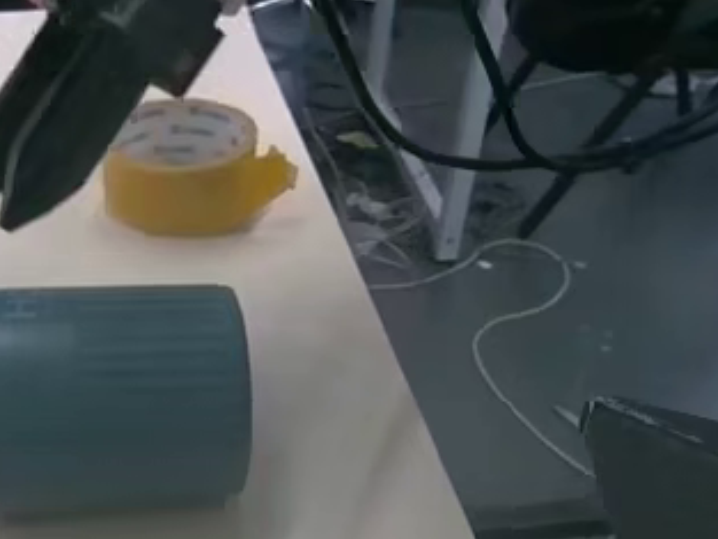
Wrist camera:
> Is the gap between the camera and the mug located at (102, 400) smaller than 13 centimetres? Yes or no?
No
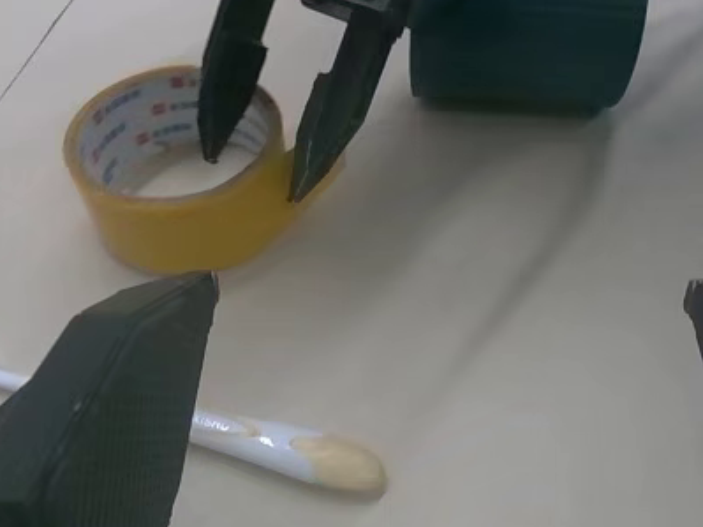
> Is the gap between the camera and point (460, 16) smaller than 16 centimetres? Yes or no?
No
